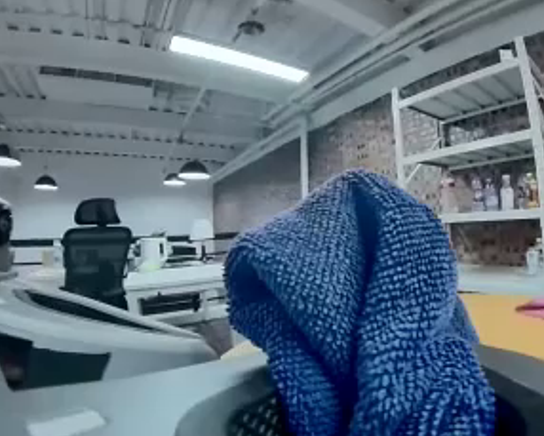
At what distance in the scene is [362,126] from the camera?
3.058 metres

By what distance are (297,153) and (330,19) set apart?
2.129 meters

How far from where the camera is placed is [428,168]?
2.258m

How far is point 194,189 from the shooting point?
5.723 m

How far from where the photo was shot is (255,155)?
17.729 ft

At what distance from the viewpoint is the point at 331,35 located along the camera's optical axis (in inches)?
104.21

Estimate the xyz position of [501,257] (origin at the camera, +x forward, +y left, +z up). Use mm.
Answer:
(1661, -1659, -338)

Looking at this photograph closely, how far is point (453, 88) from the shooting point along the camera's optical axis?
1.417 metres

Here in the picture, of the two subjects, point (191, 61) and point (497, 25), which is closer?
point (497, 25)

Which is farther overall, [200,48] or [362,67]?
[362,67]

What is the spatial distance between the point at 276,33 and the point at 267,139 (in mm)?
2251

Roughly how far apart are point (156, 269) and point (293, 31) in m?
2.497

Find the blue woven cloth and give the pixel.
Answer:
(360, 328)

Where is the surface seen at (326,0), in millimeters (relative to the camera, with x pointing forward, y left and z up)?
(1776, -277, 1573)

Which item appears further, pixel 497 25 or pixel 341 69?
pixel 341 69

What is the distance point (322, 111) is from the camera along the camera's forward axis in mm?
3734

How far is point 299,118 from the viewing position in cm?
405.4

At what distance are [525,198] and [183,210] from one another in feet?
17.888
